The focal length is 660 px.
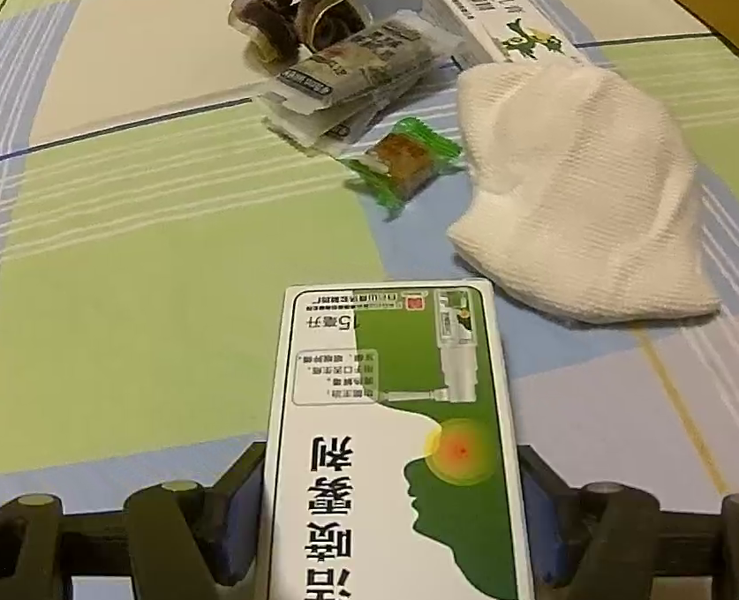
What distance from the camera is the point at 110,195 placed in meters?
0.26

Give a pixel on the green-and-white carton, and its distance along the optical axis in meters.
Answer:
[399, 444], 0.139 meters

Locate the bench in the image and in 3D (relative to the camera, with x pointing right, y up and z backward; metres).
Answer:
[57, 266], at (-0.121, 0.013, -0.236)

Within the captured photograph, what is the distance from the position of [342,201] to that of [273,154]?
43mm

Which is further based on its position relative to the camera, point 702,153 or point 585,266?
point 702,153

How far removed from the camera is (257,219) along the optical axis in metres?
0.24

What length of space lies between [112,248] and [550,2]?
275mm

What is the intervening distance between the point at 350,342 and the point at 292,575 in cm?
5.9

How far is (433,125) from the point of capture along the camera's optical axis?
279 mm

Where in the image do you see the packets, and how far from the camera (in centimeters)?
[349,78], 26.6 centimeters

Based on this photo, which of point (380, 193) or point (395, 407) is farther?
point (380, 193)

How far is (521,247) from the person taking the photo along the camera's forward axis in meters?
0.20

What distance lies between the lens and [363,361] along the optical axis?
15.4 cm

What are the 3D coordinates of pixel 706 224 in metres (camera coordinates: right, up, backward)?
(0.130, 0.029, -0.230)

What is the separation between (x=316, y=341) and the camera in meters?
0.16

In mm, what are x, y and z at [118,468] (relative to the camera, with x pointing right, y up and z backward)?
(-74, -50, -181)

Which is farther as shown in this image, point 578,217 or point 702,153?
point 702,153

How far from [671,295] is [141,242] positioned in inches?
7.47

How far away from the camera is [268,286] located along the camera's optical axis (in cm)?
22.3

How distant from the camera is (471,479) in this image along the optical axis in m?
0.13
